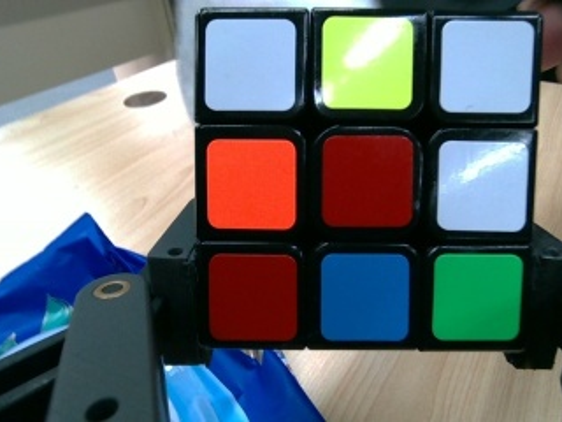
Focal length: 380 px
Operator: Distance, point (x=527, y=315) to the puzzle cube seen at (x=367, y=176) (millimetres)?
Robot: 40 millimetres
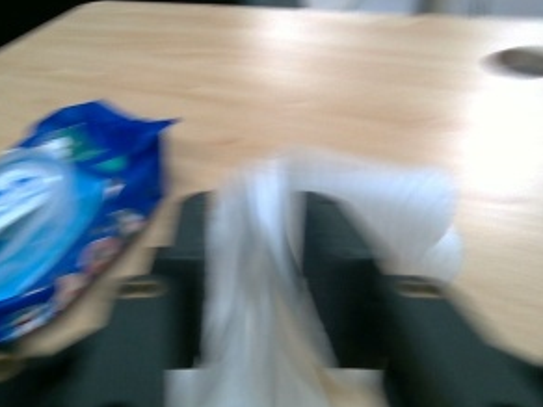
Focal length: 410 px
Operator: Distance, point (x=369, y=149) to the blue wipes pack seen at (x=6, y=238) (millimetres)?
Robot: 225 millimetres
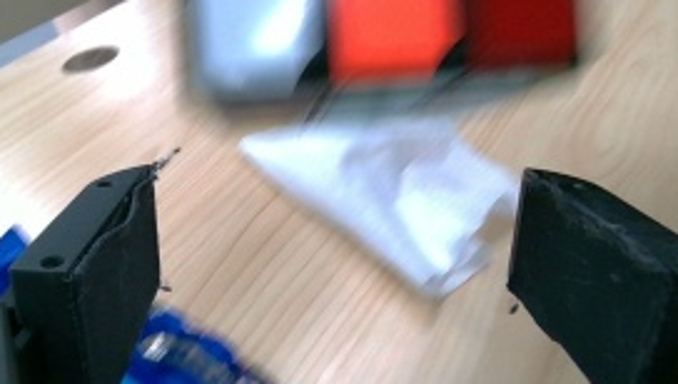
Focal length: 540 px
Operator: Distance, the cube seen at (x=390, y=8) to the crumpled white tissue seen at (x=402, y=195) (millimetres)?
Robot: 162 millimetres
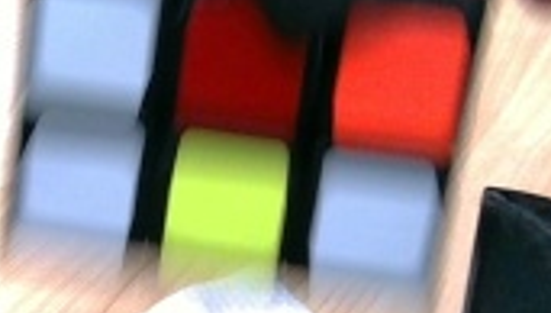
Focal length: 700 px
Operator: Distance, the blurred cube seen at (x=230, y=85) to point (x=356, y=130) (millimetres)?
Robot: 14 millimetres
